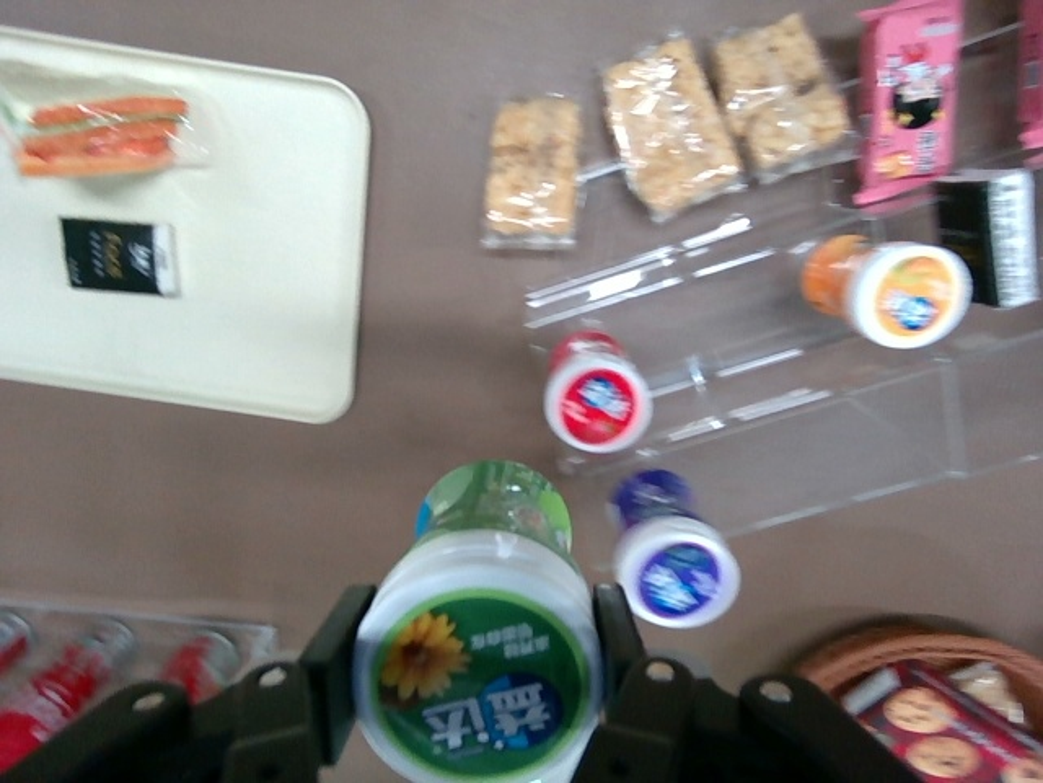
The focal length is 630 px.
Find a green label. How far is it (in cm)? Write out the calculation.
Location: (479, 676)
Opposite edges: (375, 699), (589, 672)
Size in pixels = √((589 − 375)² + (699 − 672)²) = 216 px
Actual size ≈ 4.5 cm
Distance = focal length × actual size ÷ size in pixels = 630 × 4.5 ÷ 216 = 13.1 cm
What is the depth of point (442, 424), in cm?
53.3
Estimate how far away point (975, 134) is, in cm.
45.2
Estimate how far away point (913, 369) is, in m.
0.507
